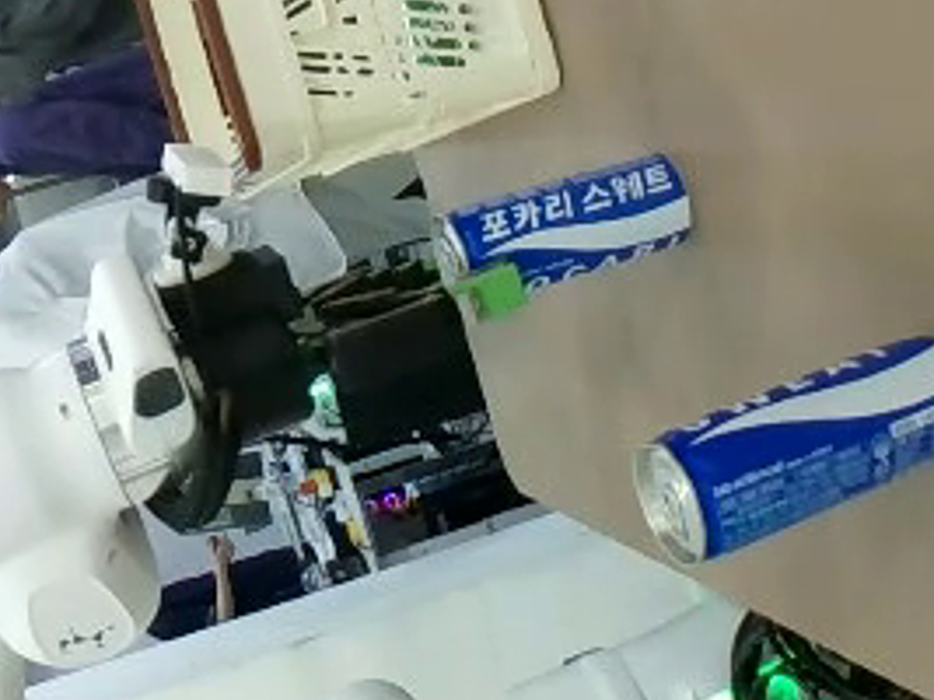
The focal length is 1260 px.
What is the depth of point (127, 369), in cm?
54.6
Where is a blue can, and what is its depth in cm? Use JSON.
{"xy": [592, 222], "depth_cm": 64.6}
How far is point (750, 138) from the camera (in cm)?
58.0
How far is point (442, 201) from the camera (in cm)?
111.9
